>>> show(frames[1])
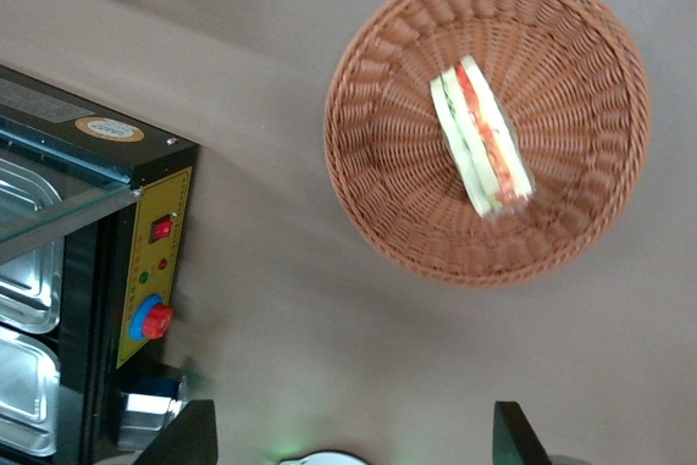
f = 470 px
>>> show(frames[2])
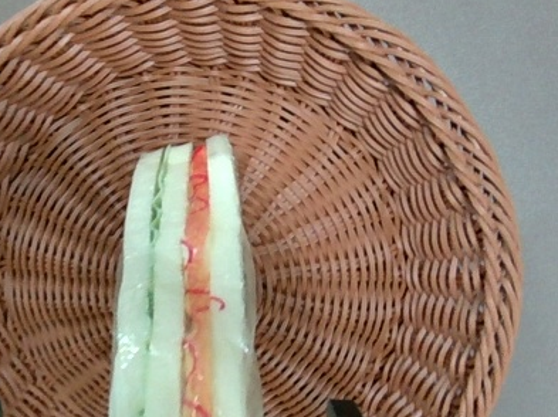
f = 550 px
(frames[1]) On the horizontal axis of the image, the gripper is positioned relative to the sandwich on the left.
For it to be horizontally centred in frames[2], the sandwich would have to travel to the right.
